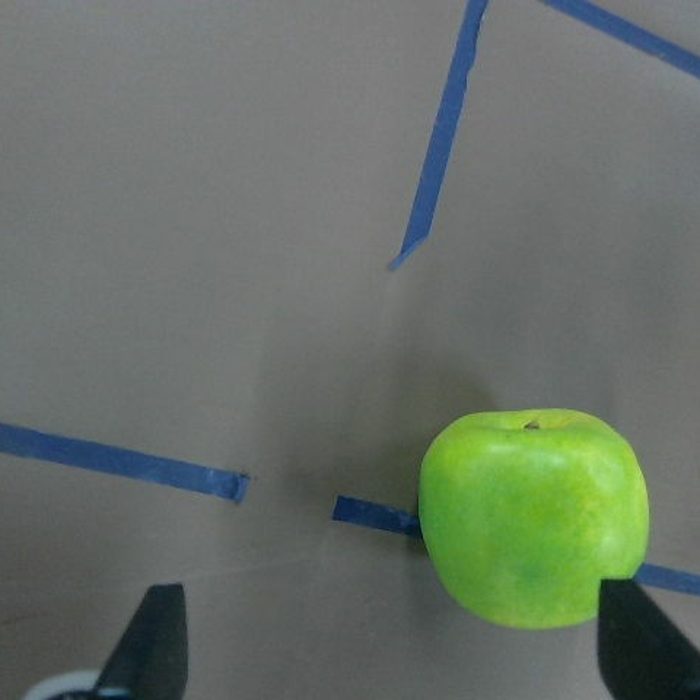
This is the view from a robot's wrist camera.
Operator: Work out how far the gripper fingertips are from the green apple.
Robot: roughly 8.1 cm
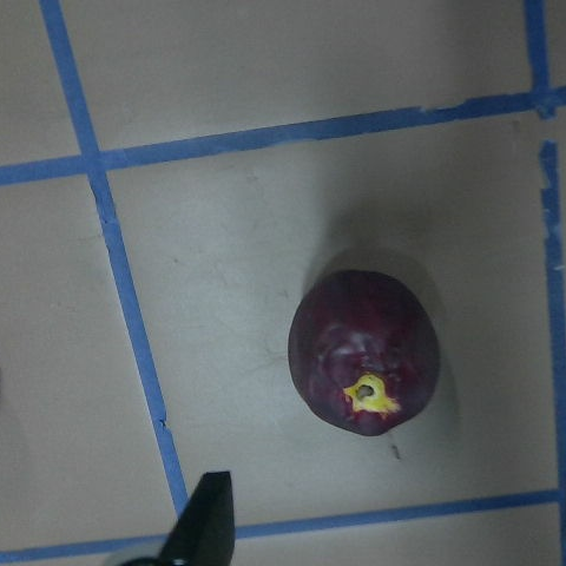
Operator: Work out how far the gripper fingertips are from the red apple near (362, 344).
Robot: roughly 8.5 cm
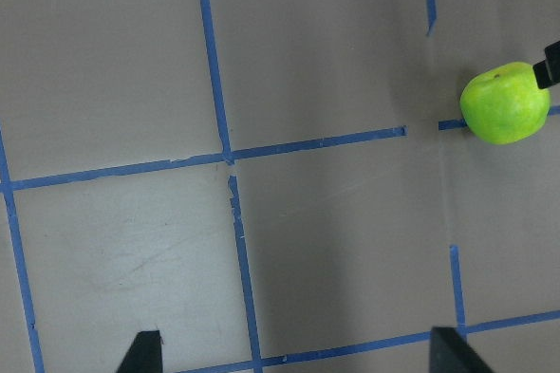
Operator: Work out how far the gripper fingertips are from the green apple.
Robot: roughly 37.0 cm
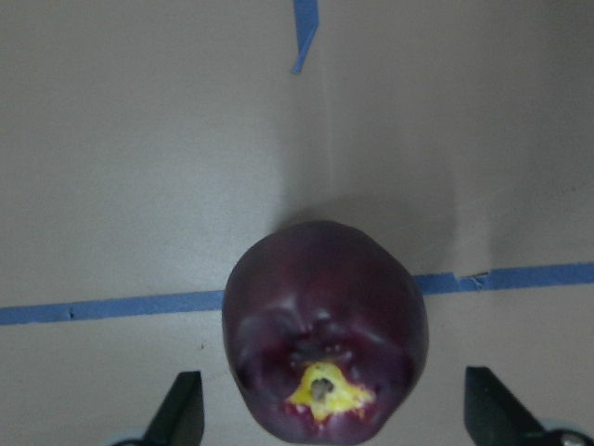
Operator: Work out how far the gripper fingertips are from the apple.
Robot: roughly 4.2 cm
